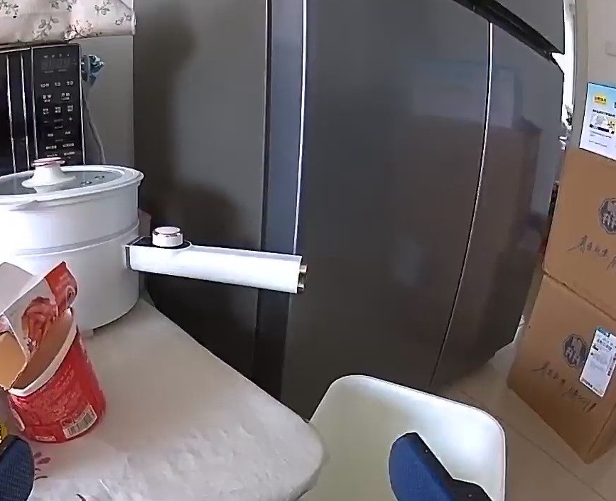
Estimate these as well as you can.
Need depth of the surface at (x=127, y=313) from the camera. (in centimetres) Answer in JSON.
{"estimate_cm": 53.1}
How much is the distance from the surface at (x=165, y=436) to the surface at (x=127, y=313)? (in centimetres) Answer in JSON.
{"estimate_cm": 24.4}
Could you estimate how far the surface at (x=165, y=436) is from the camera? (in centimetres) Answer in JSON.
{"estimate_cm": 33.1}
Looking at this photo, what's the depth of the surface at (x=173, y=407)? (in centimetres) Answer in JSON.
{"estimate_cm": 37.1}
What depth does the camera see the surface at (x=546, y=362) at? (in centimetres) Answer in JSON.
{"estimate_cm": 90.8}
